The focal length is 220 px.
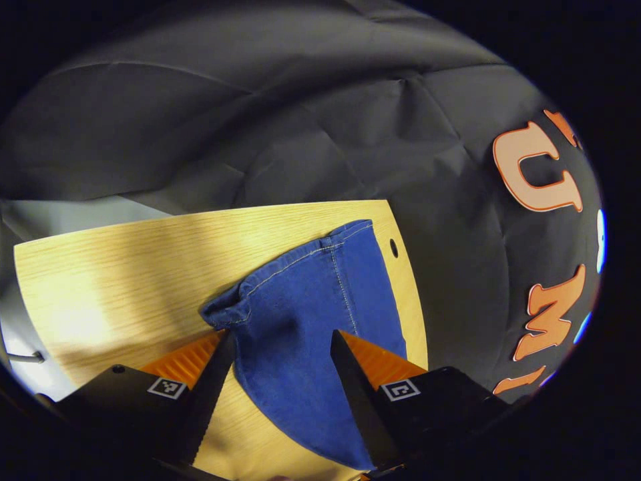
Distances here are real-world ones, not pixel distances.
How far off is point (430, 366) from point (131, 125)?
1429 millimetres

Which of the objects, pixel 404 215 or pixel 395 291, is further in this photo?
pixel 404 215

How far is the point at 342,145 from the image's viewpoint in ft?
2.08

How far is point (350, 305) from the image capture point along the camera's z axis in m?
0.28

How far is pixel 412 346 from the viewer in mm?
536

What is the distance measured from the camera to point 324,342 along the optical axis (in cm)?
21.3

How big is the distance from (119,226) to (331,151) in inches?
26.25

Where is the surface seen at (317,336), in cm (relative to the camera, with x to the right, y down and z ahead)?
(0.0, 11.5, 20.7)

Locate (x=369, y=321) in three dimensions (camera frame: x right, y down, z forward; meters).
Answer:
(0.083, 0.144, 0.316)

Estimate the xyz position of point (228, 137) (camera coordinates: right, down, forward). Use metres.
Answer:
(-0.268, -0.370, 0.548)

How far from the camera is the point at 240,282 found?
156mm

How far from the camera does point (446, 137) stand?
0.51 meters

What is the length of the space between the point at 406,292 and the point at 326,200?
0.45m

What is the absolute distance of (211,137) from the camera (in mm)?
513

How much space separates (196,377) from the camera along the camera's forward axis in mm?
65

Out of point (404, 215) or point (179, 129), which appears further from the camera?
point (404, 215)

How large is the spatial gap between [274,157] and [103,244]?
67.9cm

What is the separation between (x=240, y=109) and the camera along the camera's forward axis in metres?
0.42

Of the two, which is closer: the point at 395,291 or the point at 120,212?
the point at 395,291

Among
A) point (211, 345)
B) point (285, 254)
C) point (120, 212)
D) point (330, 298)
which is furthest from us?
point (120, 212)

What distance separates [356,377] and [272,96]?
0.60 meters

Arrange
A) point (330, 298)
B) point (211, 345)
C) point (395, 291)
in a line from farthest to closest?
point (395, 291) → point (330, 298) → point (211, 345)

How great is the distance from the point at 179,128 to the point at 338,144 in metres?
0.48
